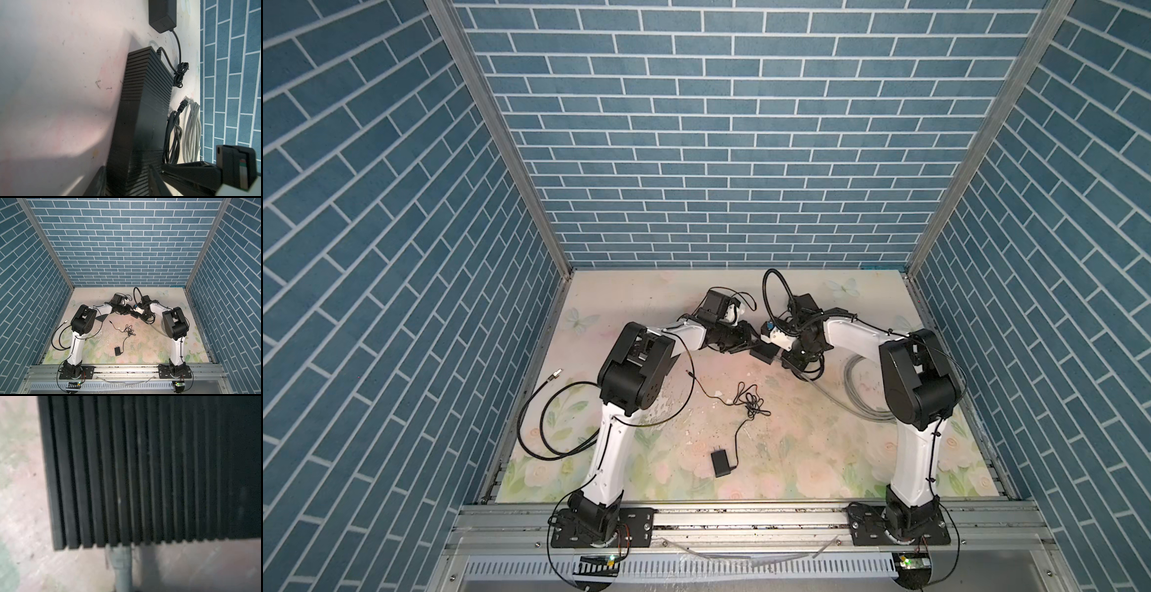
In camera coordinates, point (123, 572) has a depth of 0.08 meters.
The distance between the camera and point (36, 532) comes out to 0.10 meters.
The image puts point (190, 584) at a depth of 0.10 meters.
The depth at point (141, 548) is 0.10 meters.
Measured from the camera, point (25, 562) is 0.10 meters away.
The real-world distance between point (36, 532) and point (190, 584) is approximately 0.07 meters.
